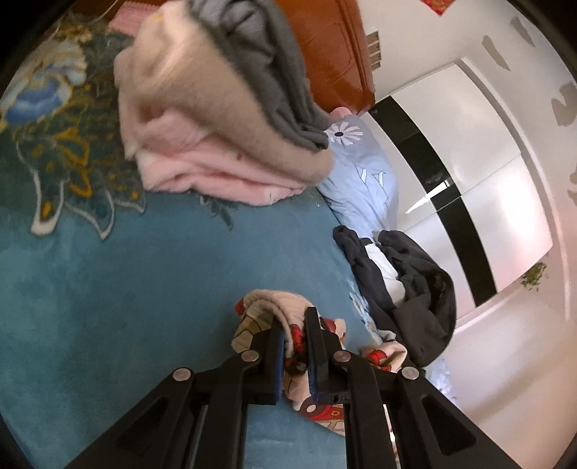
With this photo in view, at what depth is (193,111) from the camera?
0.11 meters

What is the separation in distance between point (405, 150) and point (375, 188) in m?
1.02

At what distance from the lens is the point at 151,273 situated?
0.11 meters

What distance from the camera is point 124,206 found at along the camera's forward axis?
11.2 centimetres

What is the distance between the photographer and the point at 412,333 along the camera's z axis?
432 millimetres

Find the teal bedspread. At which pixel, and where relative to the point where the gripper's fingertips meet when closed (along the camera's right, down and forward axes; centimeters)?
(144, 274), offset (-8.5, -2.3, -2.2)

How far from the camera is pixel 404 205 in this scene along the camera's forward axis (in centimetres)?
165.8

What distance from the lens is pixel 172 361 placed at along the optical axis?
96 mm

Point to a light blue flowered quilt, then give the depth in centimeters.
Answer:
[360,173], 89.6 centimeters

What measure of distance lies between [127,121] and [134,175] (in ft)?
0.15

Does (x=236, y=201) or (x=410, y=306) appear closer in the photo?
(x=236, y=201)

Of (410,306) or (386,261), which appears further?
(386,261)

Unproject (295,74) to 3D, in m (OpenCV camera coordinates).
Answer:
(0.004, -0.163, 0.154)

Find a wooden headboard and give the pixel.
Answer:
[335, 46]

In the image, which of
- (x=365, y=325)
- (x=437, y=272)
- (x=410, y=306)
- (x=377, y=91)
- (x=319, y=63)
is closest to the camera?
(x=365, y=325)

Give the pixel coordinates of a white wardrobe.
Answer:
[468,144]

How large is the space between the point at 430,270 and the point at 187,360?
2.110 feet

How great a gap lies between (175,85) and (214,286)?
139mm

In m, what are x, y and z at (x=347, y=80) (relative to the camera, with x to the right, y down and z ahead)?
(0.290, -0.899, 0.869)

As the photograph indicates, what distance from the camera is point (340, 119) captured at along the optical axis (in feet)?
3.31

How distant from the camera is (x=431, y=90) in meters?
1.27
